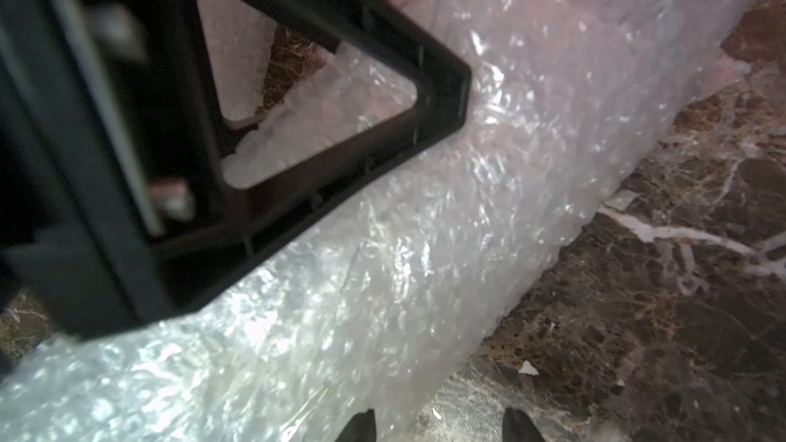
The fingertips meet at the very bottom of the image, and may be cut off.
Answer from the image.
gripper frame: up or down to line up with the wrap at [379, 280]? up
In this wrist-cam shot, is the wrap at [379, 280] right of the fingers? no
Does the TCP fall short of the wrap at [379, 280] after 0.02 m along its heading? no
